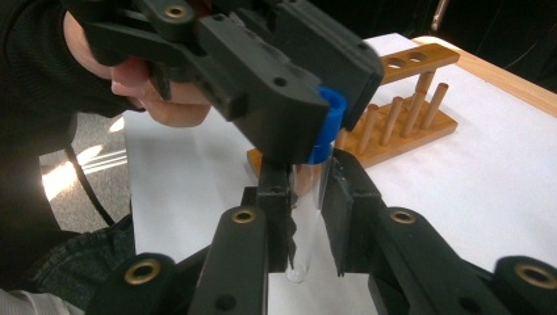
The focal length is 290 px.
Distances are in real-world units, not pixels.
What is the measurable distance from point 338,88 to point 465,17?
1.560 meters

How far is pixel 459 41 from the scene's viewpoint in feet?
4.358

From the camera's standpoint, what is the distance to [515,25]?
1.161m

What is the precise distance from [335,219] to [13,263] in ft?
1.147

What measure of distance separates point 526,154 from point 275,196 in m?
0.365

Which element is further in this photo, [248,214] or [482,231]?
[482,231]

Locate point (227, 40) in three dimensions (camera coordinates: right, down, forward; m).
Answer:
(-0.012, -0.030, 0.071)

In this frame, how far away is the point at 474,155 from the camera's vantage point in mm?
312

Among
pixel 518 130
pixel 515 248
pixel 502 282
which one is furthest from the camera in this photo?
pixel 518 130

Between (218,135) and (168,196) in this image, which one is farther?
(218,135)

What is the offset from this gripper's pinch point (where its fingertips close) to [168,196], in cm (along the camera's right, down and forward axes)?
(-11.7, 3.0, 17.1)

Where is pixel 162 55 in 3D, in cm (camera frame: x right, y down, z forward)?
(-3.4, -3.0, 8.4)

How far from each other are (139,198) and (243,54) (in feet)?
0.842

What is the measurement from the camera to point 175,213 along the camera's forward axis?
26.8cm

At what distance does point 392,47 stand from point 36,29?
1.629 feet

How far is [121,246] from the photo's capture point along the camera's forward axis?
30.1cm

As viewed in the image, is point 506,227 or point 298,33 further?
point 506,227

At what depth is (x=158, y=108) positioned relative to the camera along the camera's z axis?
15.5cm

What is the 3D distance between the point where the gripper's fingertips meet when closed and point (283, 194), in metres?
0.039

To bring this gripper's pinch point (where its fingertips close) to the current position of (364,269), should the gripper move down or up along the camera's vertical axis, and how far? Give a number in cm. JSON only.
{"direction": "down", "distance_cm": 2.4}

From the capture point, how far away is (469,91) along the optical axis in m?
0.403

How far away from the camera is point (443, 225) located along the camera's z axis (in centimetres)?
25.2

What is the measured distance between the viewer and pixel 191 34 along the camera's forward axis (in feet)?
0.268

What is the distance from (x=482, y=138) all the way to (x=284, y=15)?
1.104 ft

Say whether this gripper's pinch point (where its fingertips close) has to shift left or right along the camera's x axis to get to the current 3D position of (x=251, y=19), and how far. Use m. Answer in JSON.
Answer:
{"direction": "left", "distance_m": 0.019}

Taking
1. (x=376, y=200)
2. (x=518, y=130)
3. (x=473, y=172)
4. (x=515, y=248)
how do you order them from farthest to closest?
(x=518, y=130) → (x=473, y=172) → (x=515, y=248) → (x=376, y=200)

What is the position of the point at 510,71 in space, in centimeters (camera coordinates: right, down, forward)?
(104.9, -39.1, 127.3)
